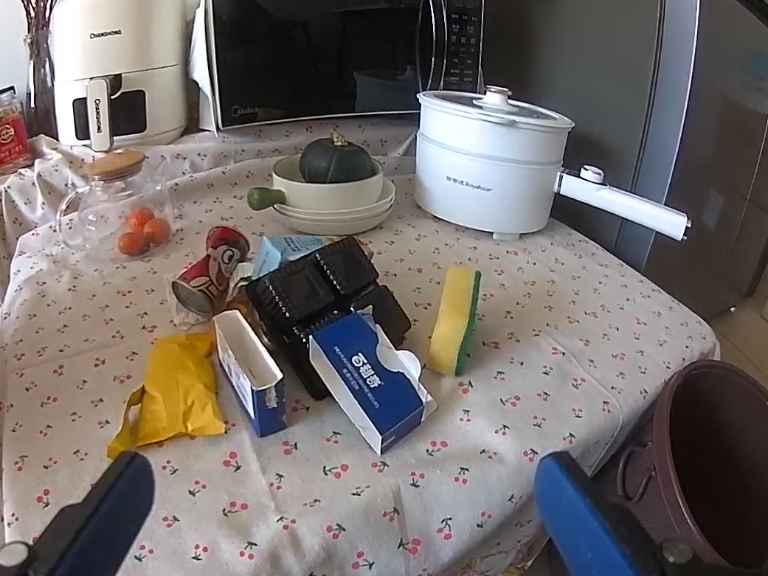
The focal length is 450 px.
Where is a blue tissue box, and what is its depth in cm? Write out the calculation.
Location: (370, 382)
Opposite edges: (330, 322), (411, 431)
Apparent size = √((411 - 330)² + (431 - 322)²) = 136 px
Actual size ≈ 10.1 cm
Depth = focal length · actual size / apparent size = 450 · 10.1 / 136 = 33.4 cm
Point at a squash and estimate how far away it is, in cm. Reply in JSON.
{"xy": [336, 161], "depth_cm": 55.5}
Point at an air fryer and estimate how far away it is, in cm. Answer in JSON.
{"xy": [119, 65], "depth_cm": 54.7}
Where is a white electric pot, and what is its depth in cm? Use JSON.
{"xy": [488, 161], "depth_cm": 53.4}
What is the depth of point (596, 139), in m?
0.659
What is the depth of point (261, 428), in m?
0.325
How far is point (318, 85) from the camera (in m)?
0.619
